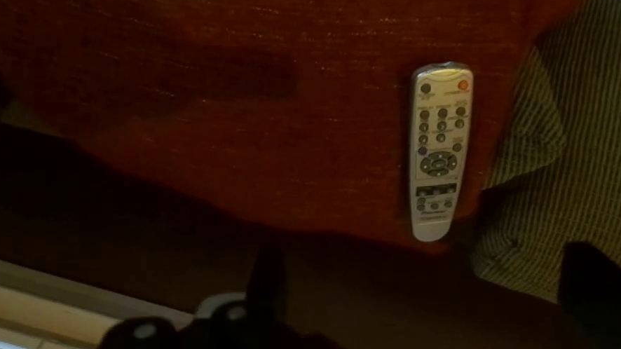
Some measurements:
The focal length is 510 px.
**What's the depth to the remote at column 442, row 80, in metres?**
0.378 meters

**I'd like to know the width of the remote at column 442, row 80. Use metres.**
0.046 meters

